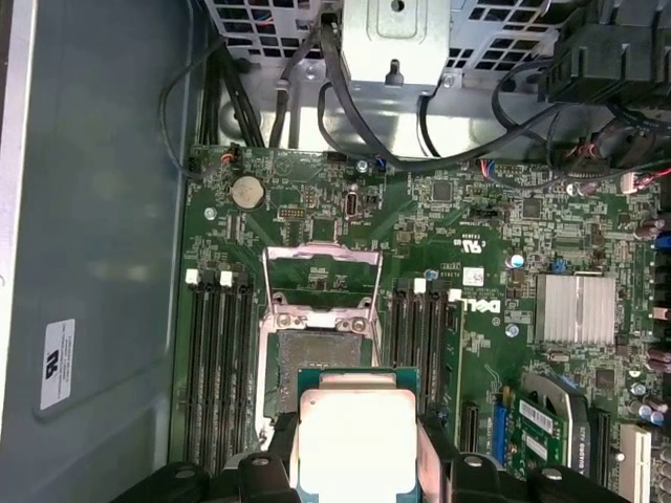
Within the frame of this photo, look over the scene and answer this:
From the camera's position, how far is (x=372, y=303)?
0.235 metres

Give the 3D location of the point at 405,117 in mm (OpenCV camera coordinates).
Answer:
(48, -94, 280)

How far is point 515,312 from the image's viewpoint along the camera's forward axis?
26.3 centimetres

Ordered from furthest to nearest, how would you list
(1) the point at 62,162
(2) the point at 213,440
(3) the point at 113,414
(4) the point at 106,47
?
(2) the point at 213,440 → (3) the point at 113,414 → (4) the point at 106,47 → (1) the point at 62,162

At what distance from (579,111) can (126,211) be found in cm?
26.9

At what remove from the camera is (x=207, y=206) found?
264 mm

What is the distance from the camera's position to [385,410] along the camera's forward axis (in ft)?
0.494

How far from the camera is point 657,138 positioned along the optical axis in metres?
0.255

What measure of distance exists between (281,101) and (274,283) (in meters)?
0.124

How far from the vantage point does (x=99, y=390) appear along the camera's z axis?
180 mm

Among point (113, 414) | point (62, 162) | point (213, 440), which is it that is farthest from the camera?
point (213, 440)

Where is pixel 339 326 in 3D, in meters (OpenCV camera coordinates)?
(0.003, 0.043, 0.257)

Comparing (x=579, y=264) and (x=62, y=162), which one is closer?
(x=62, y=162)

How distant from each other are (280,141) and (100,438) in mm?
198

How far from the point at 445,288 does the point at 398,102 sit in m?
0.130

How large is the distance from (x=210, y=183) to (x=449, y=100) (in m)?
0.169

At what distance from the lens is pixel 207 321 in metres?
0.258

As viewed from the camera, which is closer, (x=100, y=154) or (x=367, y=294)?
(x=100, y=154)

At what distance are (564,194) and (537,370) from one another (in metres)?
0.114

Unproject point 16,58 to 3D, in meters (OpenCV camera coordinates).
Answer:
(-0.088, -0.055, 0.114)

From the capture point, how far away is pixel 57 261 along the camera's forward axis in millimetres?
144

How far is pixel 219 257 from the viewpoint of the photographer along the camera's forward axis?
0.263 m

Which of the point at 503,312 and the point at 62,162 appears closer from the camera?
the point at 62,162
